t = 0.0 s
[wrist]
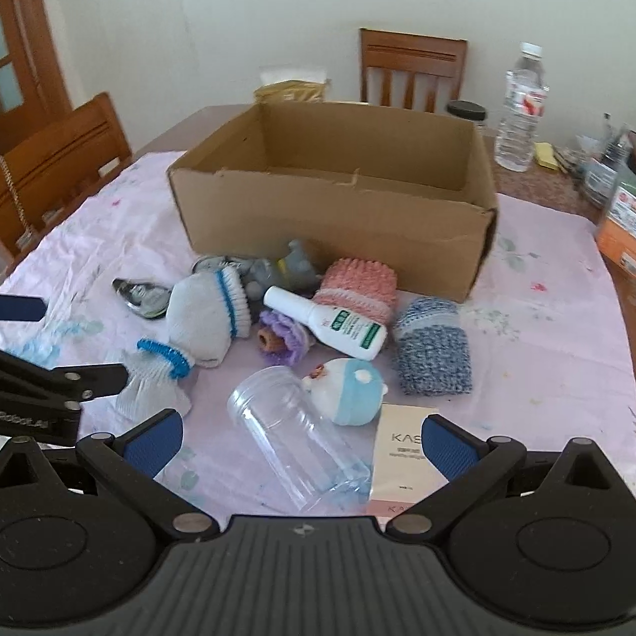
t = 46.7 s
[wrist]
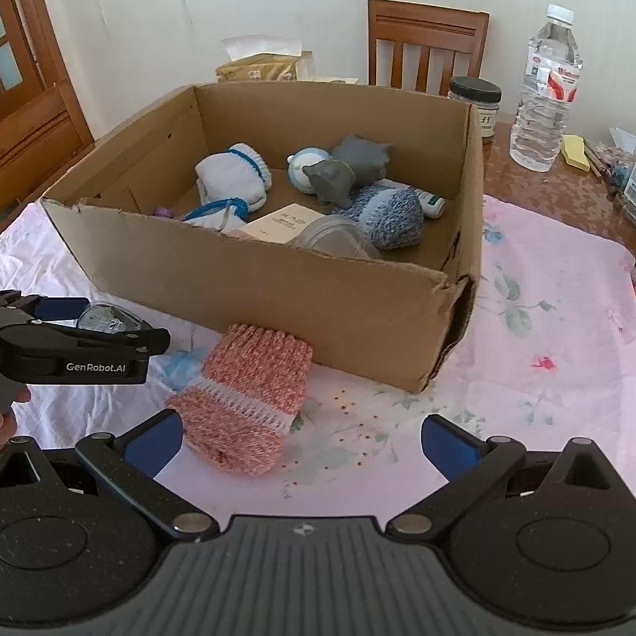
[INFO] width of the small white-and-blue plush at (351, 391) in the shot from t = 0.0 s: 4.7 cm.
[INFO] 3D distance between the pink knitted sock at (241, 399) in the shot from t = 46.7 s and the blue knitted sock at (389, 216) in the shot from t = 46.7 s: 16.7 cm.
